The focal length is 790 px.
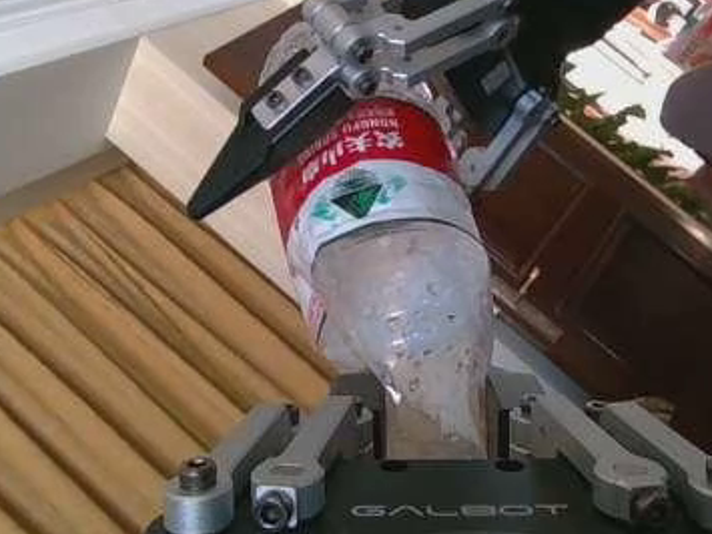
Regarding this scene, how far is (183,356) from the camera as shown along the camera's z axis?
9.018ft

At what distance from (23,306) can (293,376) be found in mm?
927

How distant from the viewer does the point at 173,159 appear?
8.310 ft

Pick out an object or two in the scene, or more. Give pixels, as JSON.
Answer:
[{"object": "bottle", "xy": [402, 300]}]

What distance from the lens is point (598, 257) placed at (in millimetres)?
2309

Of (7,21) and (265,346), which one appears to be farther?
(265,346)

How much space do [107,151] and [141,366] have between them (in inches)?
31.98

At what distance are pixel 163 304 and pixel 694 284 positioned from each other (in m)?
1.788

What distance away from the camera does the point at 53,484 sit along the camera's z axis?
2.293 metres

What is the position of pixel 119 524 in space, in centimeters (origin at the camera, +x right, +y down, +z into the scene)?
(-66.3, 72.1, 230.6)

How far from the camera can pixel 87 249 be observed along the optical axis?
9.360ft

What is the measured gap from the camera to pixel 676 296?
2.342 metres

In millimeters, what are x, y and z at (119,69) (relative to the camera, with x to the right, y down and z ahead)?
(-722, -606, 2409)

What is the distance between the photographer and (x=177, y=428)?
8.400 feet

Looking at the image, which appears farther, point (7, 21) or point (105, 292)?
point (105, 292)

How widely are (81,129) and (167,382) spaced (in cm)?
86.3

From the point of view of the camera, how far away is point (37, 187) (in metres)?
2.760
